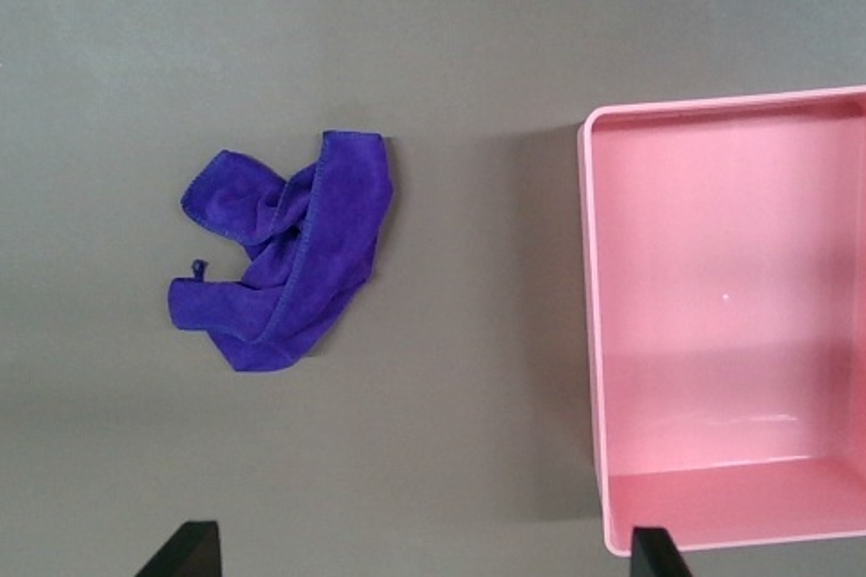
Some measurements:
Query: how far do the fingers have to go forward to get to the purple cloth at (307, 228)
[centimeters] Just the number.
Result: 36
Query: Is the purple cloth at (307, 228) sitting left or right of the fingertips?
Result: left
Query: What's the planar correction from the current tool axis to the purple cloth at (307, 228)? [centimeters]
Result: 11 left and 6 up
